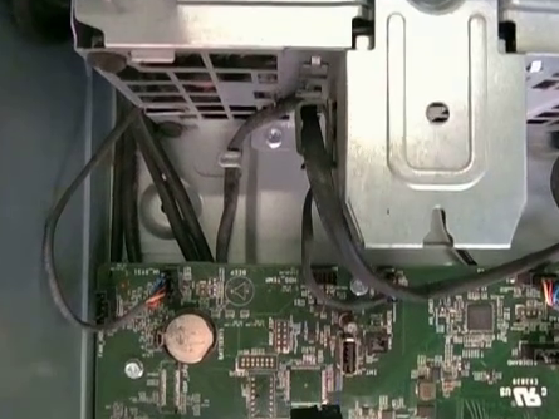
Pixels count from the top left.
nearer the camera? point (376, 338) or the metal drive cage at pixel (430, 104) the metal drive cage at pixel (430, 104)
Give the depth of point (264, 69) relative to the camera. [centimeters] 15.3 cm
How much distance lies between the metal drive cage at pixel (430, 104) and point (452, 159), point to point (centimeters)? 1.6 cm
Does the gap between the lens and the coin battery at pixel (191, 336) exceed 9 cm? yes
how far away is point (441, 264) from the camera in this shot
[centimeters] 22.1 cm
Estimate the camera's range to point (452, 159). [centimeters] 13.0 cm
